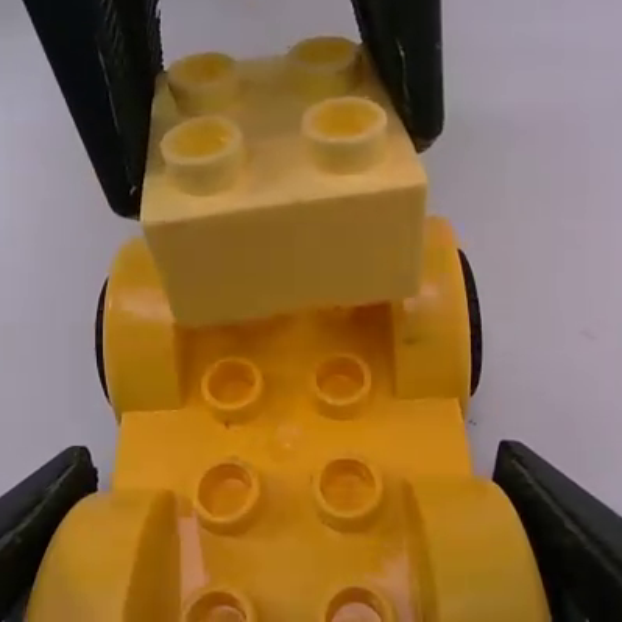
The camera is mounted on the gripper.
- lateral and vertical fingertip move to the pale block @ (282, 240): left 0 centimeters, then up 4 centimeters
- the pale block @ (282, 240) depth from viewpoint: 8 centimeters
